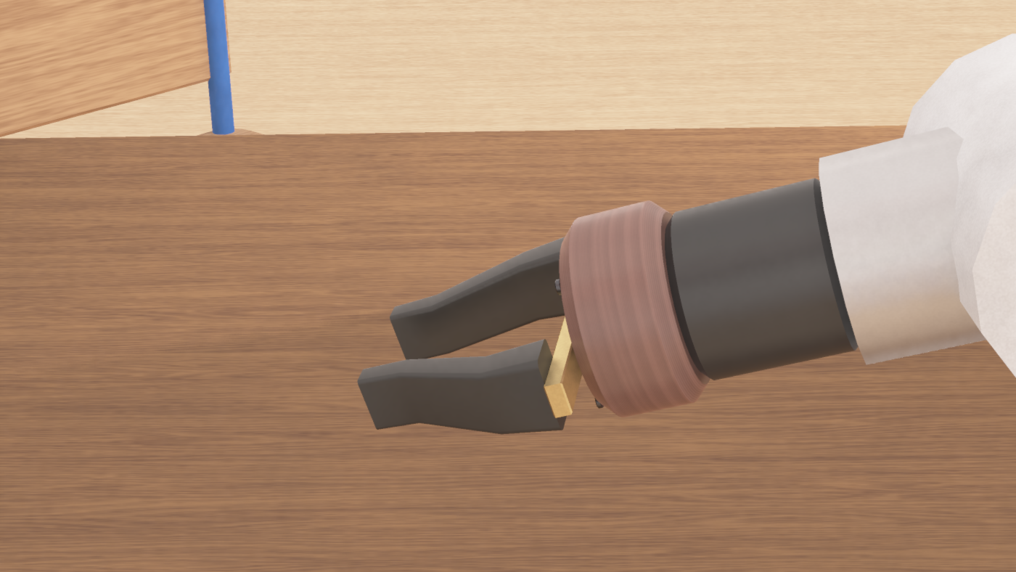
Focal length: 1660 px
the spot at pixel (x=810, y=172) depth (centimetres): 129.3
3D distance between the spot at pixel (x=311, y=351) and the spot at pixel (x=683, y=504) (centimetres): 27.9
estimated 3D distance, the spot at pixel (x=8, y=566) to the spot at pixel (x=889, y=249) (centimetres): 47.8
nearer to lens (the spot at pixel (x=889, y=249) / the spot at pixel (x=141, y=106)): spot at pixel (x=889, y=249)
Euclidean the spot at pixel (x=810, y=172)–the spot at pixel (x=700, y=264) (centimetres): 80.9
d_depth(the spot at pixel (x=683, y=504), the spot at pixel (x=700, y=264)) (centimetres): 31.6
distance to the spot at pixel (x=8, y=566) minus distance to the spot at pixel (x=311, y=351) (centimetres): -21.8
